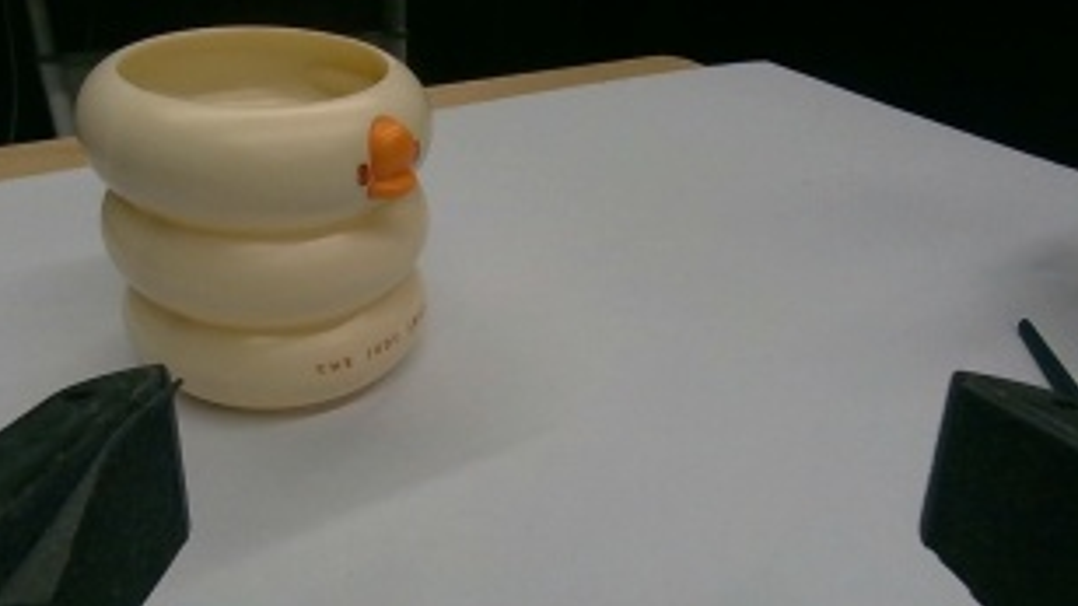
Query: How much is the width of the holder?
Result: roughly 10 centimeters
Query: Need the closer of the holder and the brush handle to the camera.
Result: the holder
